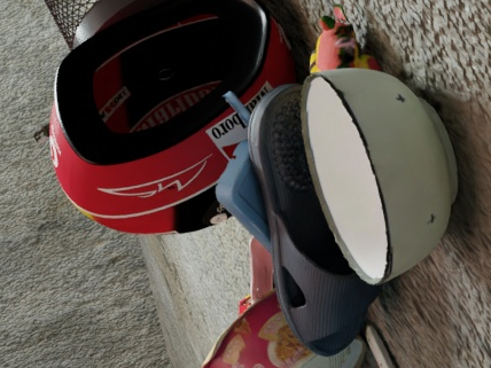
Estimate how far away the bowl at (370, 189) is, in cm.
73.6
